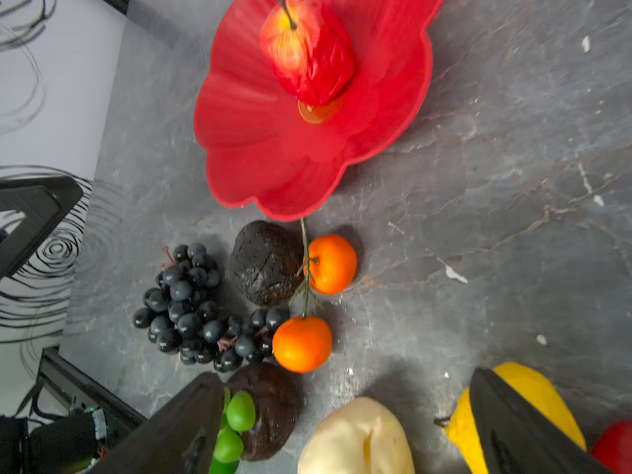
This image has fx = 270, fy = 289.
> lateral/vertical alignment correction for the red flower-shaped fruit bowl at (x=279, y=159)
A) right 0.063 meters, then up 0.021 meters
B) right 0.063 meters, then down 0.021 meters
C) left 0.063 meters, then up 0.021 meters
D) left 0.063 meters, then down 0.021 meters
C
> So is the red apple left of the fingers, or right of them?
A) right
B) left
B
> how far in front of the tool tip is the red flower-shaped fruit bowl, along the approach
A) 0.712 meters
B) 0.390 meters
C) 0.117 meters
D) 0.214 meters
D
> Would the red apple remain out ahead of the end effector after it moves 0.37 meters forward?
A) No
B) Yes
A
